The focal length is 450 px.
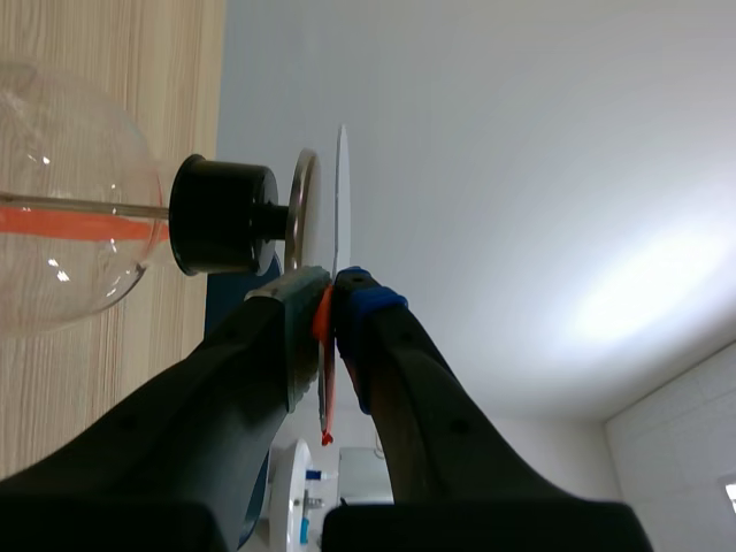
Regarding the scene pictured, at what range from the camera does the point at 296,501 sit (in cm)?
221.3

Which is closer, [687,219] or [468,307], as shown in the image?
[687,219]

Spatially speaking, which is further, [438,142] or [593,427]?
[593,427]

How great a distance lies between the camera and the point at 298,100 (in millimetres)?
1029

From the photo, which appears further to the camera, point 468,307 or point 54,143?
point 468,307

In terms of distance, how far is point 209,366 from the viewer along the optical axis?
0.078 metres

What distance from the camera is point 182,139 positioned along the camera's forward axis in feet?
1.379

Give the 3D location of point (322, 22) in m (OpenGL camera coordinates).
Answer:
(-0.105, 0.500, -0.891)

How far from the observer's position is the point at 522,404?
8.181 ft

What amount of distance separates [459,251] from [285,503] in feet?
4.920

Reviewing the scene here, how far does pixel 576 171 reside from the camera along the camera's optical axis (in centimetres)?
118.6

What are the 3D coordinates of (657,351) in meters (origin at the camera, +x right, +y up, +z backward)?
(1.239, -0.344, -1.956)

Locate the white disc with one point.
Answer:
[342, 196]

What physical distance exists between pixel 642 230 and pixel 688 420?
1244 millimetres

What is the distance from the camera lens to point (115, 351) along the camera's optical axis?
32.6 centimetres

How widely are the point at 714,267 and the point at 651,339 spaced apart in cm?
50.1

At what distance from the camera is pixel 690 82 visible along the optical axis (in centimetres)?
97.6

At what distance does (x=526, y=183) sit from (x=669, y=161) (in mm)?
360
